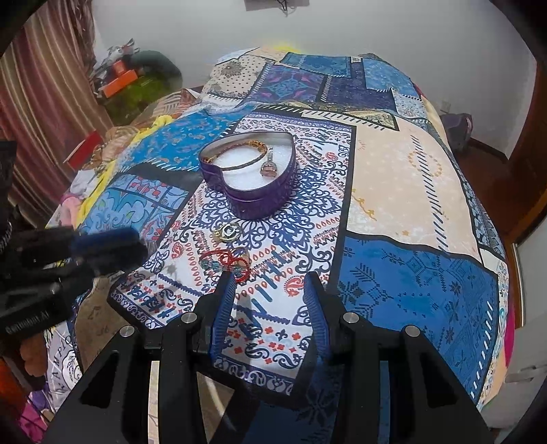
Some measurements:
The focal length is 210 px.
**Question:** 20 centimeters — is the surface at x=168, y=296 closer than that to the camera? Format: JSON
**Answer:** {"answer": true}

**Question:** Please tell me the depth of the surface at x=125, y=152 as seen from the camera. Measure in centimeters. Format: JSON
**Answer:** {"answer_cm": 39.0}

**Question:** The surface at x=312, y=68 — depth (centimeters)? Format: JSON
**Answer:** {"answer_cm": 57.6}

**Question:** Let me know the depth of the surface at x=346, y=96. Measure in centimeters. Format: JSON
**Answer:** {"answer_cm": 47.4}

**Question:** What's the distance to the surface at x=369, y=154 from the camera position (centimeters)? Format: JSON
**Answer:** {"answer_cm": 23.1}

